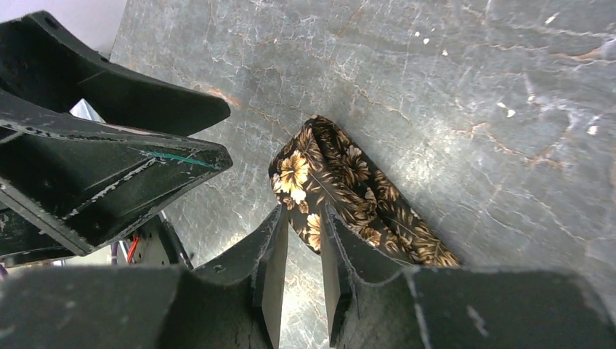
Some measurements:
How far forward along the gripper's pointing direction does the fabric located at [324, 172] sit relative to the gripper's fingertips? 29 mm
What's the lateral misalignment of the fabric relative to the jaws? right 11 mm
